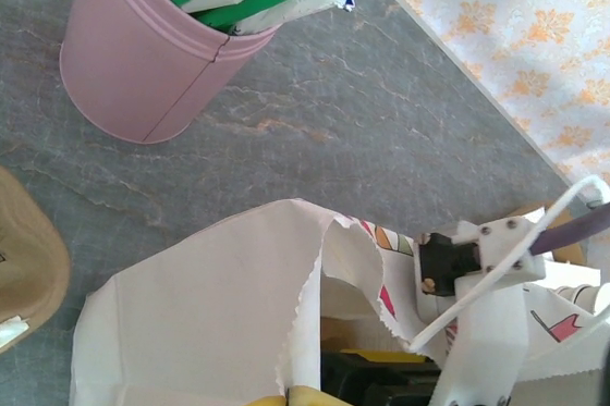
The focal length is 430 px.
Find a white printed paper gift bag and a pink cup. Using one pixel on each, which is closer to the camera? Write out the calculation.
White printed paper gift bag: pixel (200, 331), depth ≈ 14.7 cm
Pink cup: pixel (143, 66), depth ≈ 23.7 cm
Comparison: 14.7 < 23.7
Answer: white printed paper gift bag
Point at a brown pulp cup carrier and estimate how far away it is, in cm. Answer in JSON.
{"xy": [7, 257], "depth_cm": 25.2}
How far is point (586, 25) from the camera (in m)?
0.544
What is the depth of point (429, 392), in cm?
16.4
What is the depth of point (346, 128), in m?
0.462
